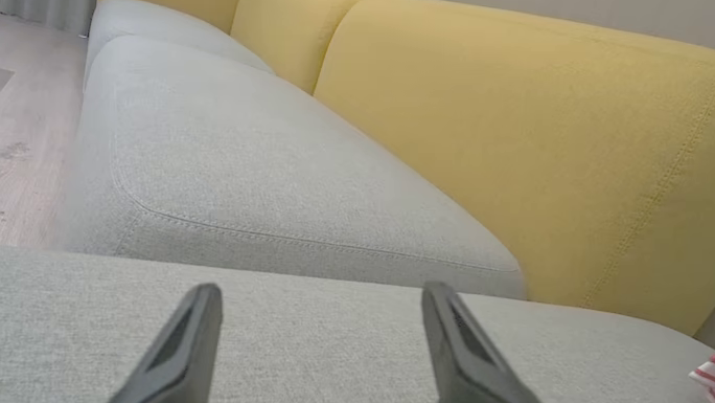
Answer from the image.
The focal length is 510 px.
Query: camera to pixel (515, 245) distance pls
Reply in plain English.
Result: Roughly 31.2 inches from the viewpoint.
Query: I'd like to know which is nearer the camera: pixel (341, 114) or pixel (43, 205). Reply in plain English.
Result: That would be pixel (43, 205).
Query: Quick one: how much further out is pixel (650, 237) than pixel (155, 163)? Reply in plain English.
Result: Something like 6.0 inches.
